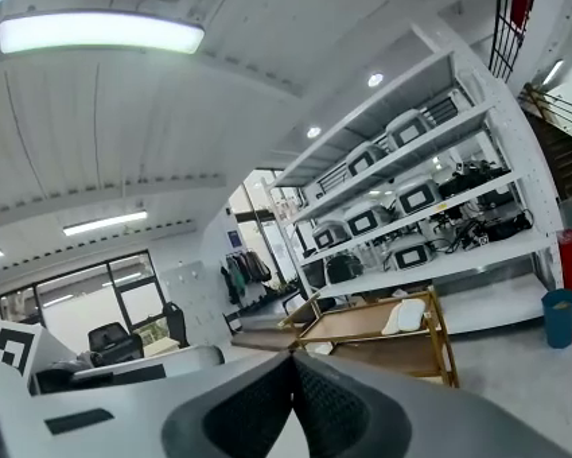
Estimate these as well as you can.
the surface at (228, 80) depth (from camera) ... 1.57 meters
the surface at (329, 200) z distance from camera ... 1.64 meters
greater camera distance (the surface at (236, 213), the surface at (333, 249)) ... the surface at (236, 213)
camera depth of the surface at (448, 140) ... 1.28 meters
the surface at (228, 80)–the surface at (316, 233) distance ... 1.65 meters
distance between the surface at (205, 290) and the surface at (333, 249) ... 3.30 meters
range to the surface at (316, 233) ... 2.06 meters
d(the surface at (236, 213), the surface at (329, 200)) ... 4.78 meters
